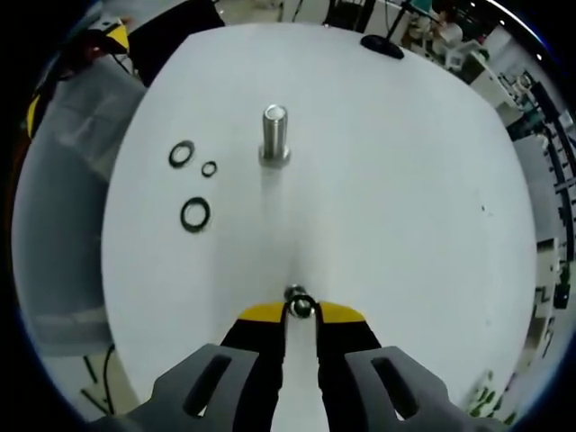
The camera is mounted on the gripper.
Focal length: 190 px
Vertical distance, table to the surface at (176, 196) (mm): 0
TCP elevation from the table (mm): 38
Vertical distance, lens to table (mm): 172
